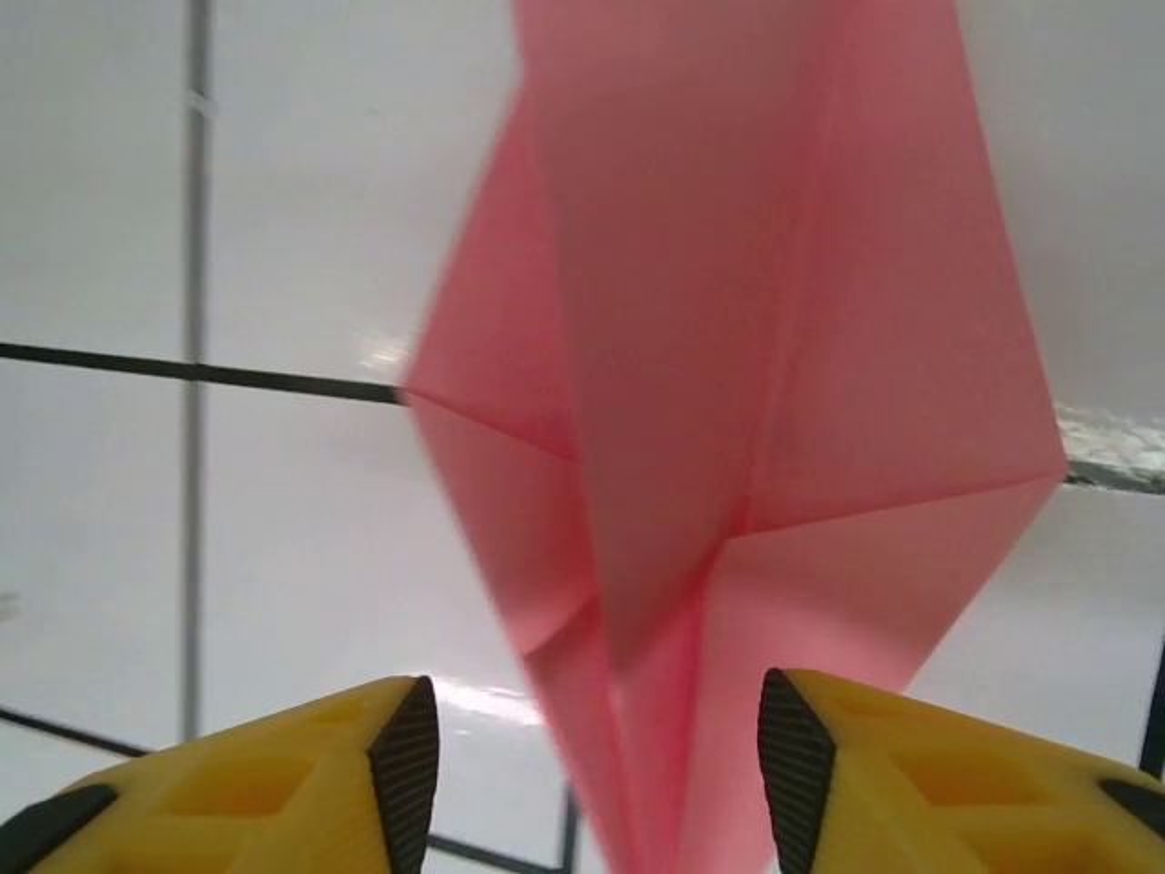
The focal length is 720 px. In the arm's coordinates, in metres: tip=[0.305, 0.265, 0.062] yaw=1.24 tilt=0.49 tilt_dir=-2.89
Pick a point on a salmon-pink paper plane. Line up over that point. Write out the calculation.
Salmon-pink paper plane: pixel (725, 386)
Spot straight below the gripper: (656, 621)
Error right in the image ≈ 0.012 m
Error up in the image ≈ 0.042 m
Image right, in the arm's axes = (cos(yaw), sin(yaw)) = (cos(1.24), sin(1.24)) = (0.325, 0.946)
Image up, in the arm's axes = (-sin(yaw), cos(yaw)) = (-0.946, 0.325)
Move = error right * image right + error up * image up = 0.012 * (0.325, 0.946) + 0.042 * (-0.946, 0.325) = (-0.036, 0.025) m
Target = tip + move = (0.305, 0.265) + (-0.036, 0.025) = (0.269, 0.290) m
Length of the move = sqrt((-0.036)^2 + 0.025^2) = 0.044 m
Lined up before the move (within 0.02 m)? 0.044 >= 0.02, so no
